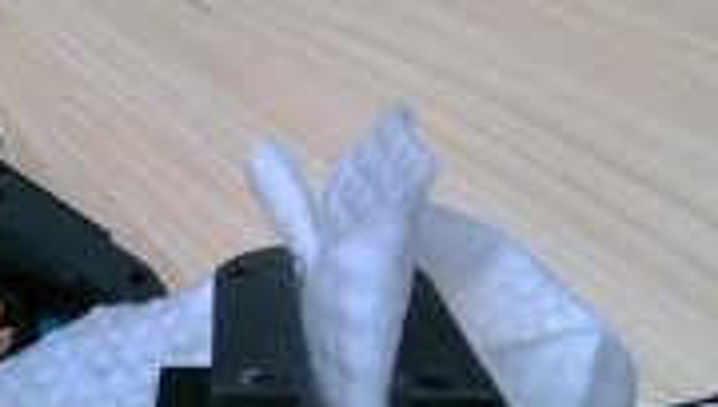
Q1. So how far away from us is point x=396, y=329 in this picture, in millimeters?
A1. 89 millimeters.

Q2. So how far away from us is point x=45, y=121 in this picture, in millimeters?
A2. 264 millimeters.

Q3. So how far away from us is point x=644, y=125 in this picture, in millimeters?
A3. 257 millimeters.

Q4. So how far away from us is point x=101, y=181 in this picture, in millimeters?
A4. 244 millimeters.

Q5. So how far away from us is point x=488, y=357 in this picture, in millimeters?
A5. 110 millimeters.

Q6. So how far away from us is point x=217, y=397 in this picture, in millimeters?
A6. 74 millimeters.

